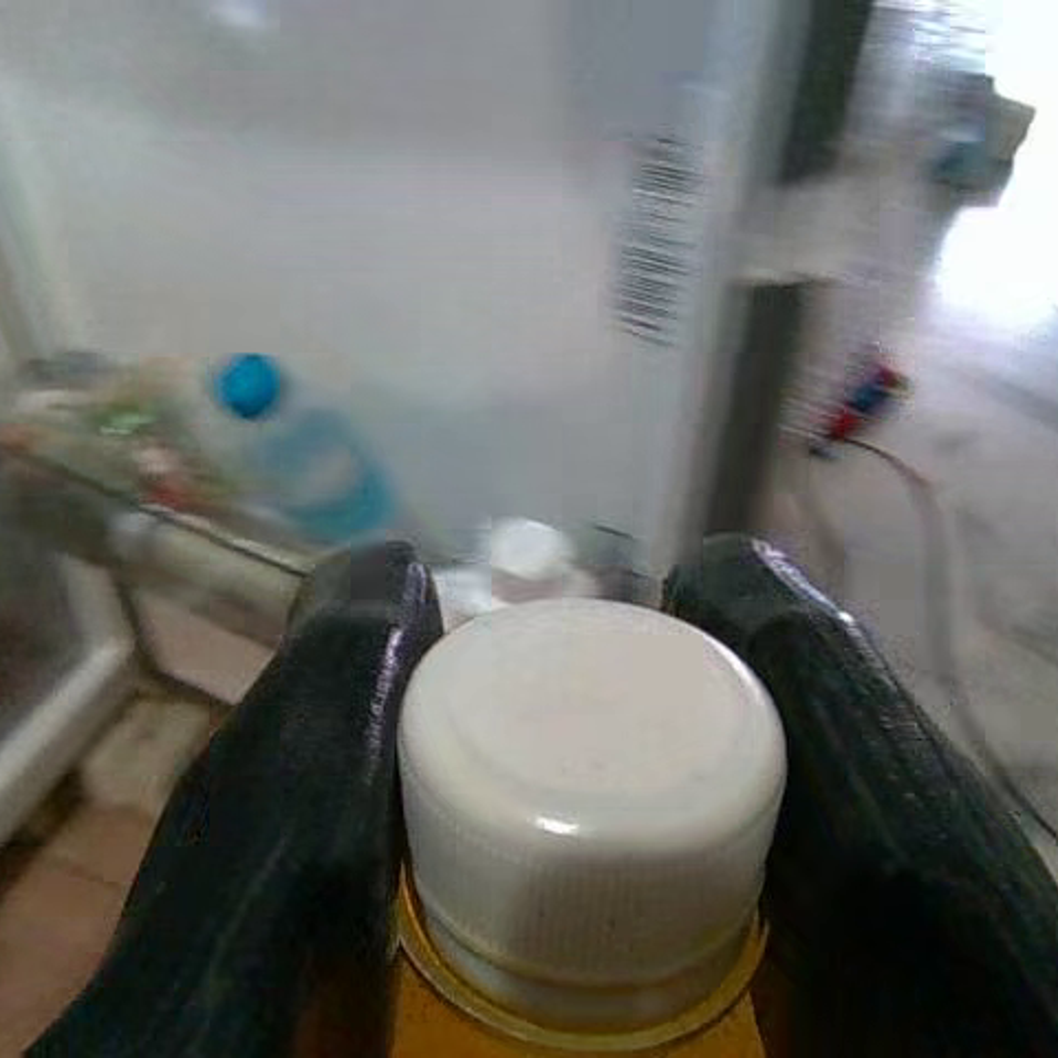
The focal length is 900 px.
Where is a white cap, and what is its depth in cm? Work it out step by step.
Position in the image: (591, 750)
Endpoints: (406, 815), (774, 815)
Apparent size = 774 - 406 = 368 px
Physical size ~ 2.5 cm
Distance = focal length * physical size / apparent size = 900 * 2.5 / 368 = 6.1 cm
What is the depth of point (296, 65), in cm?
42.4
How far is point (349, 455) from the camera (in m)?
0.530
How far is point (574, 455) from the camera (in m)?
0.468
